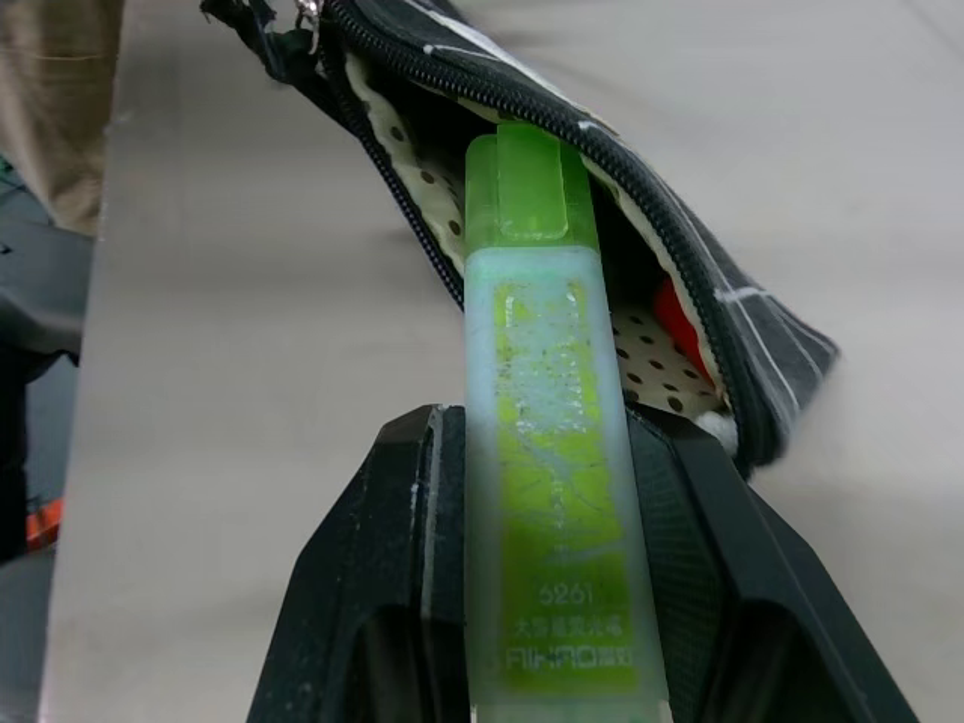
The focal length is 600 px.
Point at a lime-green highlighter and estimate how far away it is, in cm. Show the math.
Position in the image: (556, 392)
Endpoints: (466, 430), (625, 419)
Apparent size = sqrt((625 - 466)^2 + (430 - 419)^2) = 159 px
Real size: about 2.3 cm
Depth = focal length * real size / apparent size = 600 * 2.3 / 159 = 8.7 cm
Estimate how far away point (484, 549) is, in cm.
7.5
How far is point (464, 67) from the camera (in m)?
0.11
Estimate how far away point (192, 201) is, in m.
0.23
